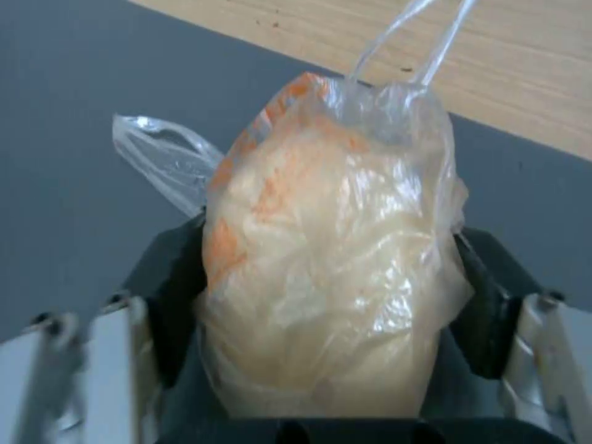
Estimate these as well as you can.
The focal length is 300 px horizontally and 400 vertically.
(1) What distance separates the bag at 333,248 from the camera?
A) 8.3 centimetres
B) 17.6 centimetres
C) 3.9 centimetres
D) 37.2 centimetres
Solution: A)
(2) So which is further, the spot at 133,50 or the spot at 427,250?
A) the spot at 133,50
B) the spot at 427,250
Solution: A)
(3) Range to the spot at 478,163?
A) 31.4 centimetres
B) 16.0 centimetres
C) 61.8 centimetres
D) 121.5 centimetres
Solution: B)
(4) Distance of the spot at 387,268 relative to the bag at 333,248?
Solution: 1.5 centimetres
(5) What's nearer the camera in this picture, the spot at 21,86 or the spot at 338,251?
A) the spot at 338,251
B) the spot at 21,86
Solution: A)
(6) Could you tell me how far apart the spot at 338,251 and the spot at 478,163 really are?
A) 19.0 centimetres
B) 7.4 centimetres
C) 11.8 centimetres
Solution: C)
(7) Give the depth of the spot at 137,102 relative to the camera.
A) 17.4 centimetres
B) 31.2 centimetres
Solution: A)
